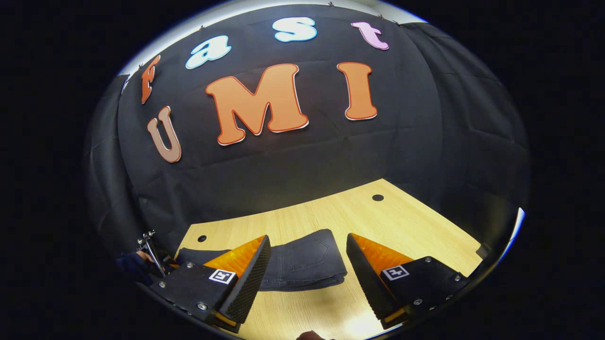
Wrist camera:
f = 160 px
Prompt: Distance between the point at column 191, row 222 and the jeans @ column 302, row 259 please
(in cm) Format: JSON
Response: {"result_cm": 76.5}

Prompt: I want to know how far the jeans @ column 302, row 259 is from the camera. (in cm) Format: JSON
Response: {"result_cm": 37.1}

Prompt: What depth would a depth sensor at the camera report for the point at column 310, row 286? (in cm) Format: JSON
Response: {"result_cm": 28.1}

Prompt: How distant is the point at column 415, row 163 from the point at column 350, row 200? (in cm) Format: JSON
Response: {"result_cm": 51.1}

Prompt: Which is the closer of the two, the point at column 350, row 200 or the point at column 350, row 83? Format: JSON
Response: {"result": "point at column 350, row 83"}

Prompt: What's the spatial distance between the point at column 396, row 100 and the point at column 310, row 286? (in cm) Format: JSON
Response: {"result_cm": 90.0}

